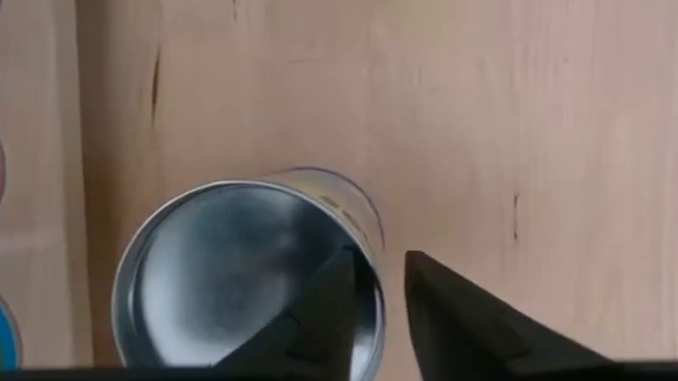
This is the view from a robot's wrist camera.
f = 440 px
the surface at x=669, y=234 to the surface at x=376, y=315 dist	15cm
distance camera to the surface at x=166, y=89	21cm
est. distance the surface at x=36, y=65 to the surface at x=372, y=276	15cm
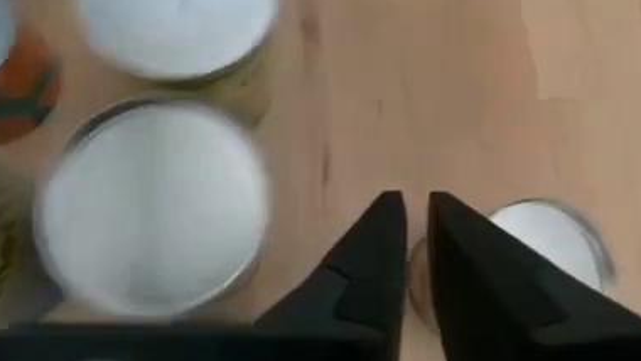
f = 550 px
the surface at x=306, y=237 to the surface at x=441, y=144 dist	10cm
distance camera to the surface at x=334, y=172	33cm
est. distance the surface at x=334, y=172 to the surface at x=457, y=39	13cm
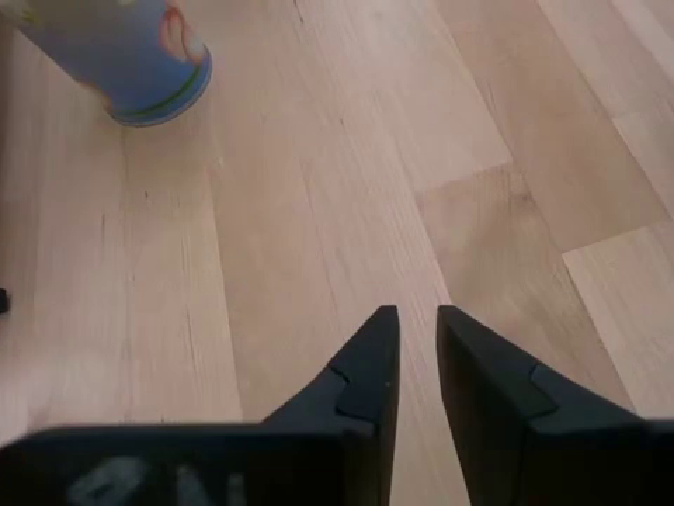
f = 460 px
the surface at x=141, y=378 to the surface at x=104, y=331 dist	3cm
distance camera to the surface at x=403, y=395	17cm
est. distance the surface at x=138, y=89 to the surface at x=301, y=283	13cm
